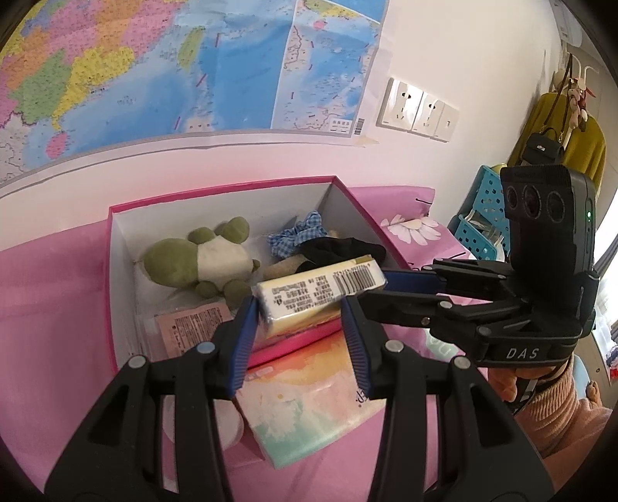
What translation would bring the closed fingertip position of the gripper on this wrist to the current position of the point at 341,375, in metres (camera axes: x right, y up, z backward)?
(0.035, -0.074, -0.044)

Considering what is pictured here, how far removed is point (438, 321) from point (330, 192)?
0.823 ft

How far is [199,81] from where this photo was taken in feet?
0.622

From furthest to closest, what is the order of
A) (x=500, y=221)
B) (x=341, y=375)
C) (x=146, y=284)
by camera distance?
(x=500, y=221) → (x=146, y=284) → (x=341, y=375)

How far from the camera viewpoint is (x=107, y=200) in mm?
220

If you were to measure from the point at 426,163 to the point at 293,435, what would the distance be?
1.759ft

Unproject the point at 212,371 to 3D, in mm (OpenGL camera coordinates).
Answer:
(-27, -40, -63)

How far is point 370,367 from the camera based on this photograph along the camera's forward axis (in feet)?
0.206

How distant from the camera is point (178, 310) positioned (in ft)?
0.717

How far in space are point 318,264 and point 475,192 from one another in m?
0.782

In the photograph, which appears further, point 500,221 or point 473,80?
point 500,221

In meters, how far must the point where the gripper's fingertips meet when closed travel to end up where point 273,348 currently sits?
0.049

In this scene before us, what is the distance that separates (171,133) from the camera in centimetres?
21.5

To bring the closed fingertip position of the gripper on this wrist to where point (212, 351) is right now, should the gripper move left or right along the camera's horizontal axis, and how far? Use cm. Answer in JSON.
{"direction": "left", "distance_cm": 2.8}

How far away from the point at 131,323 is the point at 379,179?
44.5cm

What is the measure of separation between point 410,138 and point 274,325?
431 millimetres

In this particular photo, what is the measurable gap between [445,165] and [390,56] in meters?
0.346

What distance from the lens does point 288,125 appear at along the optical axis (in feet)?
0.913

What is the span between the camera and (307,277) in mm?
106

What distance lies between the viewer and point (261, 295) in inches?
3.81

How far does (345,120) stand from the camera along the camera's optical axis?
306 millimetres

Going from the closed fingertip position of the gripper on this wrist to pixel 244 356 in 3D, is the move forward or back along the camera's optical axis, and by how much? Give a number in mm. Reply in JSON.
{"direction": "back", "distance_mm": 53}

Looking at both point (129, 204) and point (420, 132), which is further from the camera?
point (420, 132)

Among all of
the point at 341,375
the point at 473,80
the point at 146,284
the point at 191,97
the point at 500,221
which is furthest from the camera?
the point at 500,221

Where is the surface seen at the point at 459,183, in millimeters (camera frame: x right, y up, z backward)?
(488, 186, -594)

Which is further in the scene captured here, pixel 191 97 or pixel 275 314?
pixel 191 97

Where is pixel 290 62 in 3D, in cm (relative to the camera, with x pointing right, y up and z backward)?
(-1.1, 20.9, -21.6)
